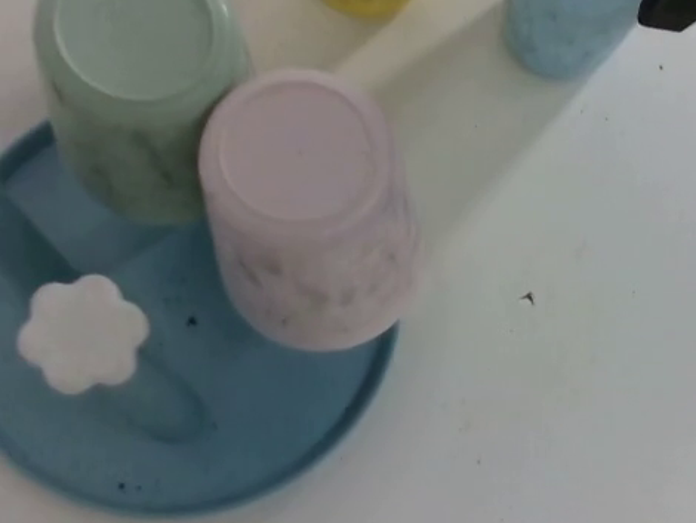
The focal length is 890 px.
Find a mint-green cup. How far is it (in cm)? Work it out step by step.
Position in the image: (139, 43)
Endpoints: (45, 93), (227, 93)
Size in the image = 227 - 45 = 182 px
Actual size ≈ 5.2 cm
Distance from the camera = focal length × actual size / size in the image = 890 × 5.2 / 182 = 25.4 cm
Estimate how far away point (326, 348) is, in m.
0.331
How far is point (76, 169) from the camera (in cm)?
30.2
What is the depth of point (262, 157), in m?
0.260
